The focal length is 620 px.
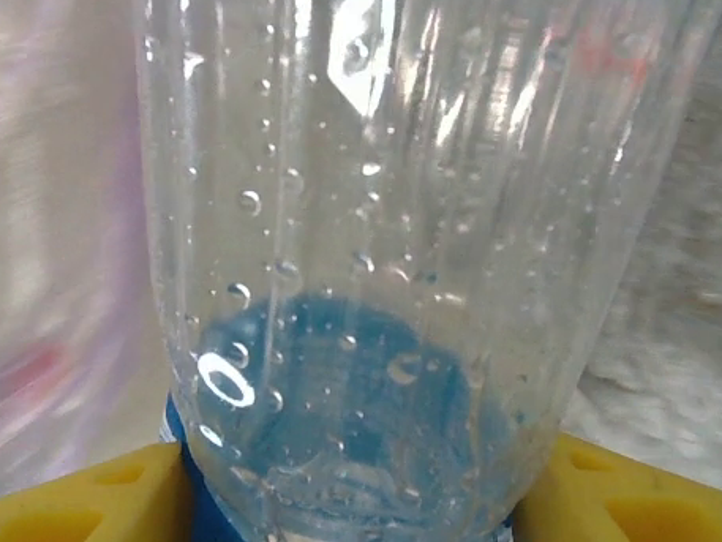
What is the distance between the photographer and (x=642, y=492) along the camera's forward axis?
74 mm

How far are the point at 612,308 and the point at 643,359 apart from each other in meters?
0.031

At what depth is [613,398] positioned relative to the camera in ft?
1.091

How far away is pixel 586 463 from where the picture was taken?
0.271 ft

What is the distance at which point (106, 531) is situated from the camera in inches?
2.61

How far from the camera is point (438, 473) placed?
0.061 metres

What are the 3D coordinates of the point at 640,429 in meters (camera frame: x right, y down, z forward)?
(0.143, 0.080, 0.322)

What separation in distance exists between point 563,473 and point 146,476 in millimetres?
53

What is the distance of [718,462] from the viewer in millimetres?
301

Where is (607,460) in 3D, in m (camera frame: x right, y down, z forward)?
(0.032, 0.025, 0.083)

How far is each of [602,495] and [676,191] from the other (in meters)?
0.320

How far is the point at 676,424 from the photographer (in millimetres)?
315

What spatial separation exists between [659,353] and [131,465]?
12.13 inches

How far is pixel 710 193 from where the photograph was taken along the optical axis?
1.110ft

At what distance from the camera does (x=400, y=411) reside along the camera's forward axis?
0.202 feet

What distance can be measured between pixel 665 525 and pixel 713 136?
1.099 ft

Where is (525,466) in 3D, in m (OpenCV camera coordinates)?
(0.022, 0.026, 0.084)
